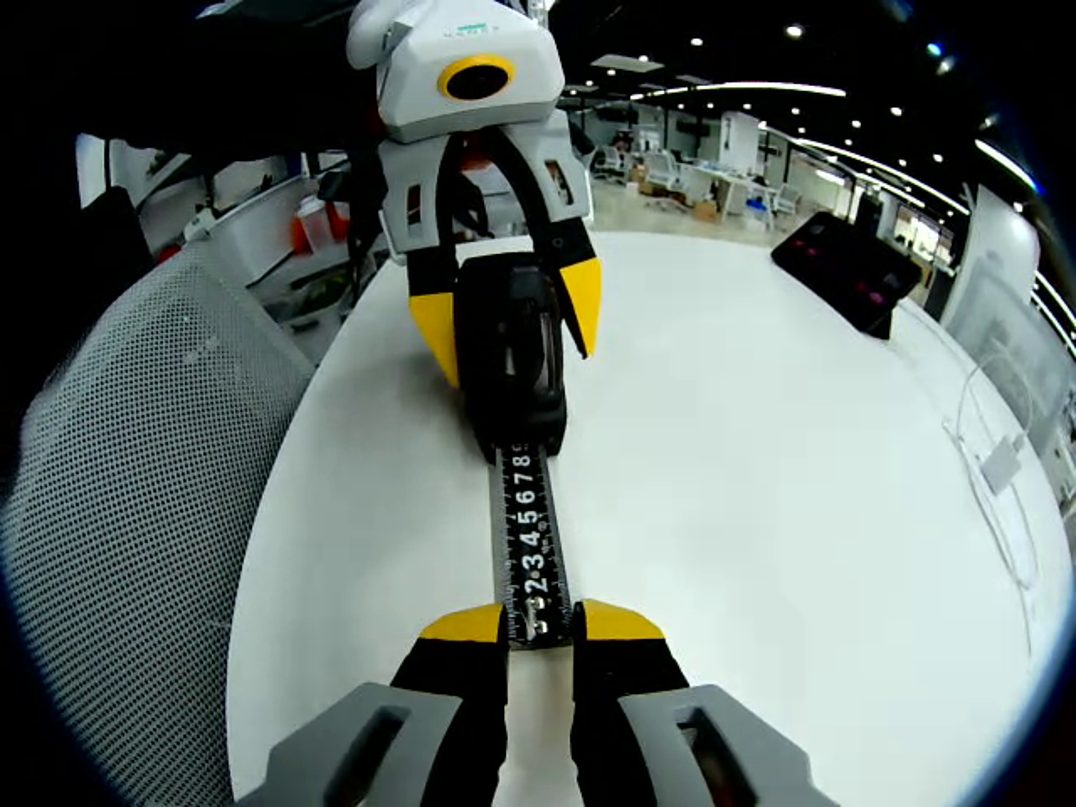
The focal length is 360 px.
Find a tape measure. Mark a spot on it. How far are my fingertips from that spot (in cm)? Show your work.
Where the fingertips would meet: at (552, 587), depth ≈ 12.5 cm
Tape measure: at (532, 580), depth ≈ 12.3 cm
Forward = object depth - fingertip depth = 12.3 - 12.5 = -0.2 cm
Right of the fingertips ≈ -0.8 cm
Down from the fingertips ≈ -0.4 cm
Total distance = √(forward² + right² + down²) = √((-0.2)² + (-0.8)² + (-0.4)²) = 0.9 cm
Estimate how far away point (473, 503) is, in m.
0.164
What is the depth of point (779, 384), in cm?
21.1
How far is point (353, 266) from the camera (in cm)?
92.3
